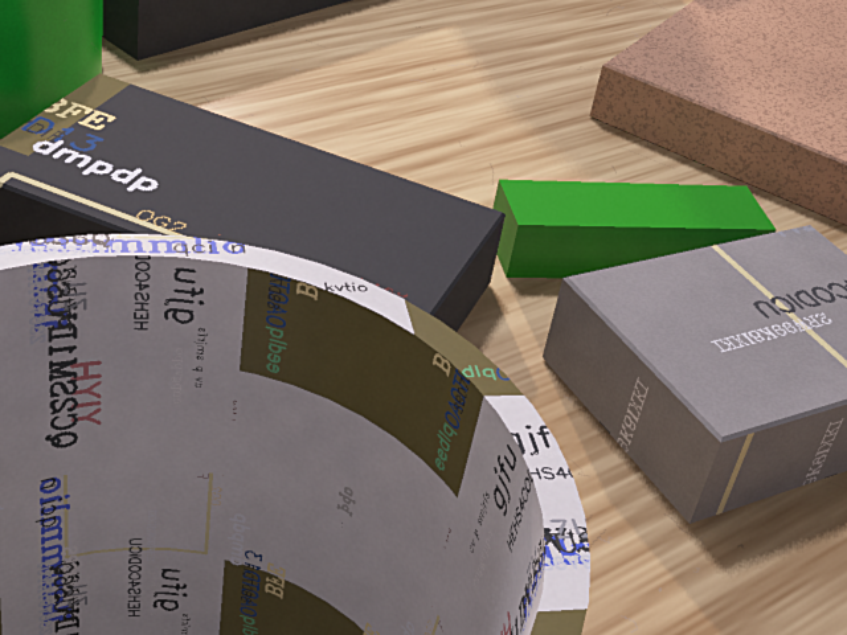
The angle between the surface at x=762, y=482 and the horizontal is 90°.
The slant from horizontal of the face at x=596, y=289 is 0°.
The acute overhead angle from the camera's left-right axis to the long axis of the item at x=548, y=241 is 11°.
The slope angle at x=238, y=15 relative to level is 90°.
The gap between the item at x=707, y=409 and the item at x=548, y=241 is 1.0 centimetres.
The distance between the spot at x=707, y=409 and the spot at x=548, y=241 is 8.5 centimetres.
